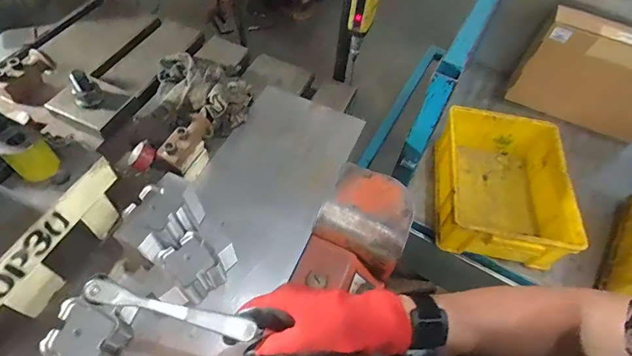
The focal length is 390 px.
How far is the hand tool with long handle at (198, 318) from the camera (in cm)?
35.0
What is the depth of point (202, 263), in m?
0.469
